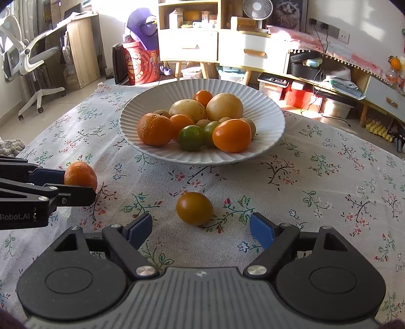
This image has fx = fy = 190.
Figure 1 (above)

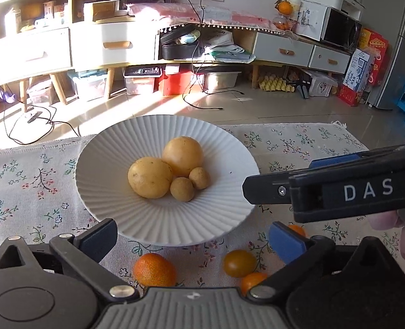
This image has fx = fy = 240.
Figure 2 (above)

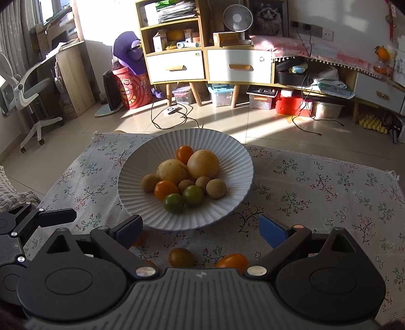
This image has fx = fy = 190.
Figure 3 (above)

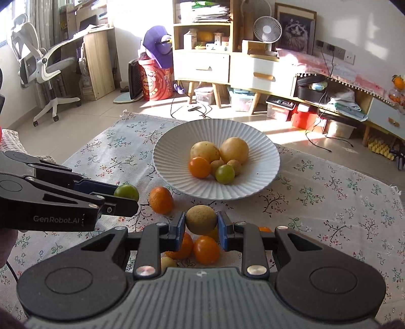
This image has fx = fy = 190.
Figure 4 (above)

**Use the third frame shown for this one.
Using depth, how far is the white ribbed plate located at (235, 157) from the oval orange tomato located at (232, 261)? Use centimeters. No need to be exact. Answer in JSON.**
{"estimate_cm": 17}

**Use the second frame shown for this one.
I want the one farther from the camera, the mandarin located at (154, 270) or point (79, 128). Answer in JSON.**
{"estimate": "point (79, 128)"}

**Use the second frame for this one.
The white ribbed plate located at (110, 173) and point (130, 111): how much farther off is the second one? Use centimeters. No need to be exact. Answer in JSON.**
{"estimate_cm": 77}

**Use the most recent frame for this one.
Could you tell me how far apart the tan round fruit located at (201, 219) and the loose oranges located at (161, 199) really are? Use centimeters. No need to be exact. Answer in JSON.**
{"estimate_cm": 12}

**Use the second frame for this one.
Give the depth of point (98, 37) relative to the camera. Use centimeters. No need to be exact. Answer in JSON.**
{"estimate_cm": 85}

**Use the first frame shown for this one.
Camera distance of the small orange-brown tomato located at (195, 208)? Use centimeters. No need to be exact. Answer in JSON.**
{"estimate_cm": 15}

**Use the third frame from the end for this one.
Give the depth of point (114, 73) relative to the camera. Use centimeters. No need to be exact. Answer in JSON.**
{"estimate_cm": 106}

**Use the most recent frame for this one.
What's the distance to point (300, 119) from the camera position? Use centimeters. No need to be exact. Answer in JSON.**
{"estimate_cm": 103}

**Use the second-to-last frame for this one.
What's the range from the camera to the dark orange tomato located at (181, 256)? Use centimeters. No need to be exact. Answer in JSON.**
{"estimate_cm": 20}

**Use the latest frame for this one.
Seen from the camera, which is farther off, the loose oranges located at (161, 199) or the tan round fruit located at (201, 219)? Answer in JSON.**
{"estimate": "loose oranges"}

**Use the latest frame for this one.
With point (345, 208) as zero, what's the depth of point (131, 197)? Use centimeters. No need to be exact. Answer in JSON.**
{"estimate_cm": -7}

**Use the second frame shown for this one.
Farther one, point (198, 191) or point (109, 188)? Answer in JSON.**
{"estimate": "point (198, 191)"}

